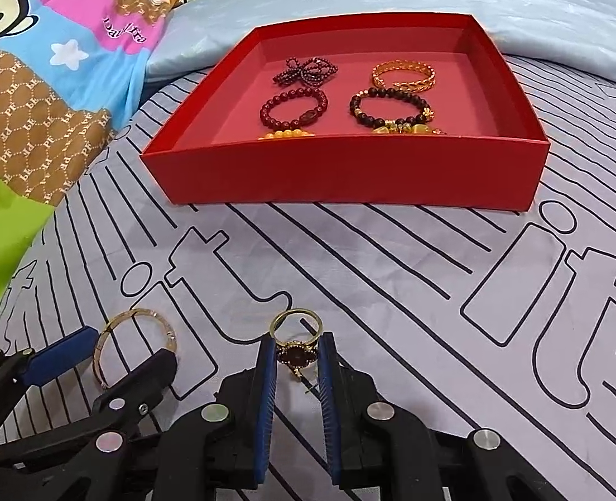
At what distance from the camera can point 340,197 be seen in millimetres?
197

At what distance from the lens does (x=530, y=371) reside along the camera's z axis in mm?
123

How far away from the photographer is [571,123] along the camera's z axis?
0.207 m

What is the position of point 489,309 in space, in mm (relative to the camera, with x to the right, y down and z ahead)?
(85, 27, 144)

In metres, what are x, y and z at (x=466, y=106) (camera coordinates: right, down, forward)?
(0.126, -0.115, 0.238)

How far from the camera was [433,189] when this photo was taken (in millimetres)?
175

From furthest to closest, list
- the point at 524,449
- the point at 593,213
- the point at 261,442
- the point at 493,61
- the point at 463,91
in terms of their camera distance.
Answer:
the point at 463,91 > the point at 493,61 > the point at 593,213 > the point at 524,449 > the point at 261,442

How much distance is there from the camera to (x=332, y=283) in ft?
0.563

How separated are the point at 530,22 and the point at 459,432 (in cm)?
43.3

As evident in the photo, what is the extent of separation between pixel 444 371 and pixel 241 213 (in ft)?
0.490

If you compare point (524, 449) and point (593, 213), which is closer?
point (524, 449)

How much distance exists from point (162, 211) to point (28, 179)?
0.249 m

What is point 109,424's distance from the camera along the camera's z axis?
0.324ft

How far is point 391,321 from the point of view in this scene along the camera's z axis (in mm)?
153

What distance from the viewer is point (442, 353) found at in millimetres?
138

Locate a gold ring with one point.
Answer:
(295, 339)

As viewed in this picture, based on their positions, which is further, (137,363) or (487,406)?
(137,363)

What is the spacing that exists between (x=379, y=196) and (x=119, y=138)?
1.023 feet
